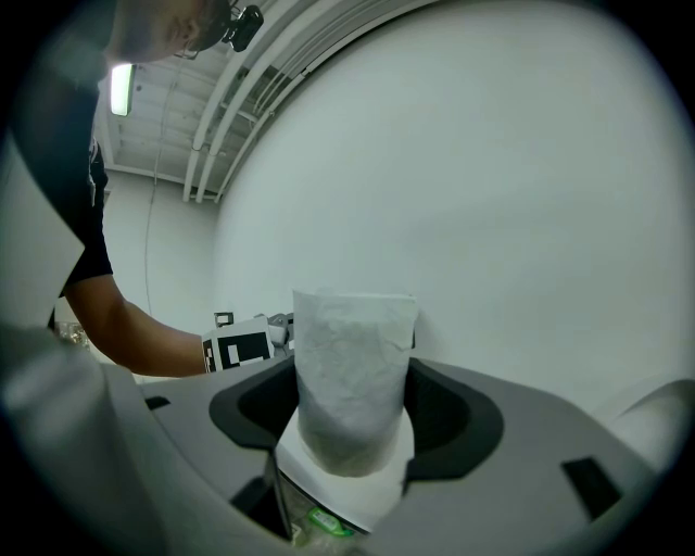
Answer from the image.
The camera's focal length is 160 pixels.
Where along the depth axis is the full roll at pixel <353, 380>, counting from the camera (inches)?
~3 inches
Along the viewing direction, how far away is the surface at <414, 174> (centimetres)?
~29 centimetres
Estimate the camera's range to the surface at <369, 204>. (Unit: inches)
~14 inches
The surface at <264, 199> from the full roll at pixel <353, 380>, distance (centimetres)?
~91 centimetres
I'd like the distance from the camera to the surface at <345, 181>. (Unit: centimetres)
~40 centimetres
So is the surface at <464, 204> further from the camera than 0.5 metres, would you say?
no
